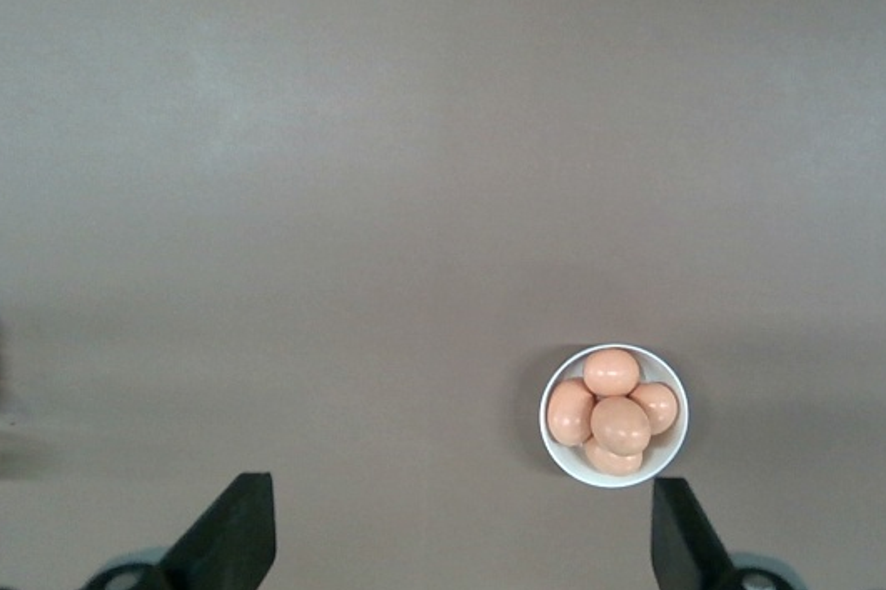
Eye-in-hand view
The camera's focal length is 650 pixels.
Is the bowl at column 664, row 445 to the left of the fingers?

no

Is the gripper to the right of the small light-brown oval egg at column 571, row 402?

no

Would reaching the top egg at column 613, row 370 require the gripper fingertips to move farther than 700 mm in a straight line?

no

